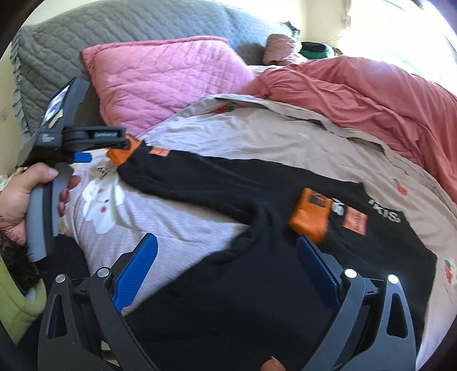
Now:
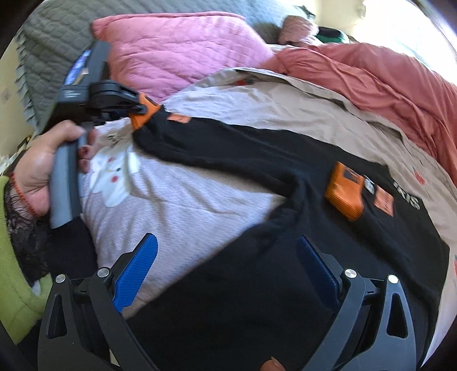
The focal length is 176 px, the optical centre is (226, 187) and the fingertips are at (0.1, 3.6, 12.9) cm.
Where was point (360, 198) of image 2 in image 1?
[325, 221]
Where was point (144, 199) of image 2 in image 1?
[127, 228]
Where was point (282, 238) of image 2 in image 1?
[238, 263]
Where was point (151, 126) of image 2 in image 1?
[132, 161]
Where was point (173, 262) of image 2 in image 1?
[148, 281]
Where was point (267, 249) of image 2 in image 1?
[224, 273]
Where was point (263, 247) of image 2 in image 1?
[220, 272]
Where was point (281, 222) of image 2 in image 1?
[237, 250]
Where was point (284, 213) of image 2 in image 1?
[241, 241]
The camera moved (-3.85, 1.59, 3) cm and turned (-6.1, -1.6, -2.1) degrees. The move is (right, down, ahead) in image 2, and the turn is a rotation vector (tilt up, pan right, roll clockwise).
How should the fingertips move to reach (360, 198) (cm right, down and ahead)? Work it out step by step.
In image 1: (325, 221)
Lens distortion: too large to triangulate
Estimated depth: about 19.0 cm
Right of the camera: about 18.3 cm
Down from the camera: about 1.4 cm
From the fingertips = (right, down, depth) - fingertips = (18.3, 1.4, 19.0) - (0.1, 3.6, 12.9) = (18.2, -2.2, 6.1) cm
Between the fingers? no
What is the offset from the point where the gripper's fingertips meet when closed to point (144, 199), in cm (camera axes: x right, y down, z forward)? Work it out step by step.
In image 1: (127, 228)
Lens distortion: too large to triangulate
Estimated depth: about 20.1 cm
Right of the camera: about -10.3 cm
Down from the camera: about 1.4 cm
From the fingertips = (right, down, depth) - fingertips = (-10.3, 1.4, 20.1) - (0.1, 3.6, 12.9) = (-10.4, -2.2, 7.2) cm
Between the fingers? no
